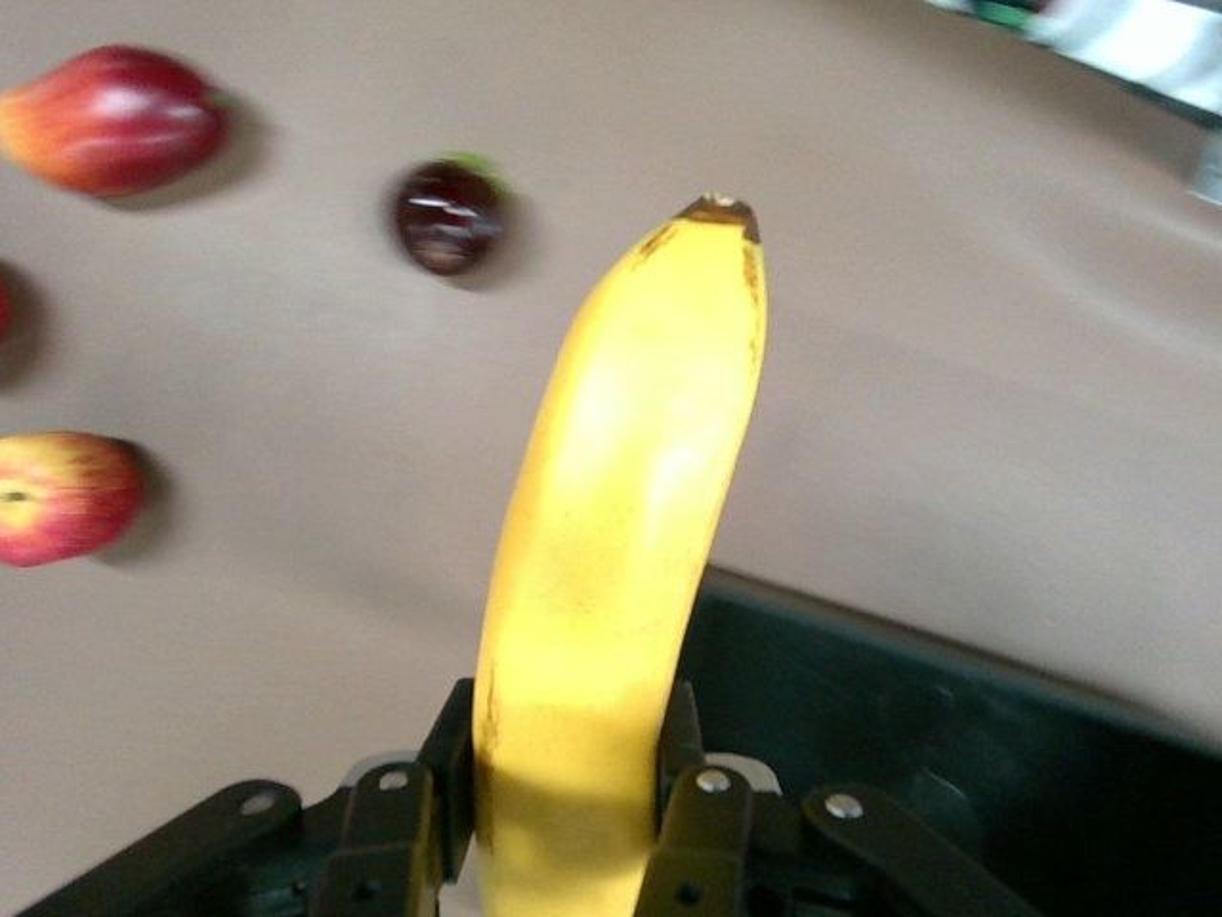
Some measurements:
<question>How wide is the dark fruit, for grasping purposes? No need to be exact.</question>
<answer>0.06 meters.</answer>
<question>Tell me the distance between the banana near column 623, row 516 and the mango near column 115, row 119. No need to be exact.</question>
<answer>0.40 meters.</answer>
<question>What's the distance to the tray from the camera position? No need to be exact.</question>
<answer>0.43 meters.</answer>
